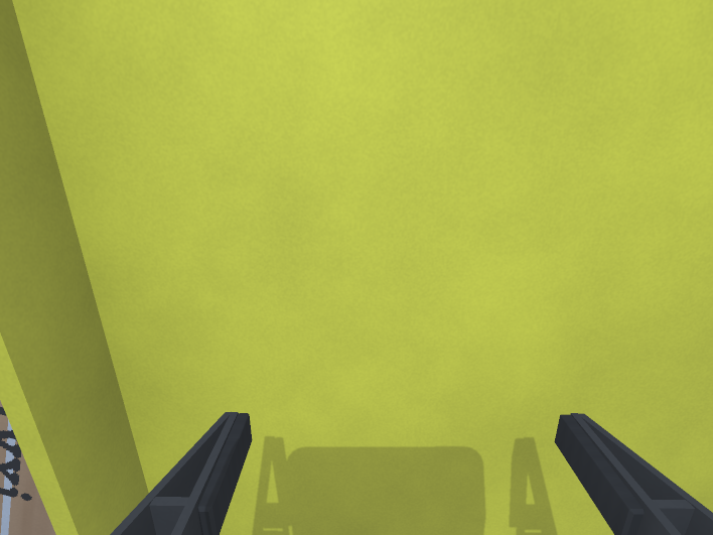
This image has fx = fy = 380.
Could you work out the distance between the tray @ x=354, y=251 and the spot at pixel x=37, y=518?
about 14.7 centimetres

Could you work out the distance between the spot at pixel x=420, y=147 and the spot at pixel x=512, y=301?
about 4.5 centimetres

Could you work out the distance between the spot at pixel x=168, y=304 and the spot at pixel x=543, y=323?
about 9.7 centimetres

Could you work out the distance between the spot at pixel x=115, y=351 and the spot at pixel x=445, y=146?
about 10.0 centimetres

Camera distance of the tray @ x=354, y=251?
about 9.2 centimetres

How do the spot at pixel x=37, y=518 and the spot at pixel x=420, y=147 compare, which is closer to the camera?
the spot at pixel x=420, y=147

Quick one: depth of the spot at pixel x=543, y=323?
about 9.9 centimetres

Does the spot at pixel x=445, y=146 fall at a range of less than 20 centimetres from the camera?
yes

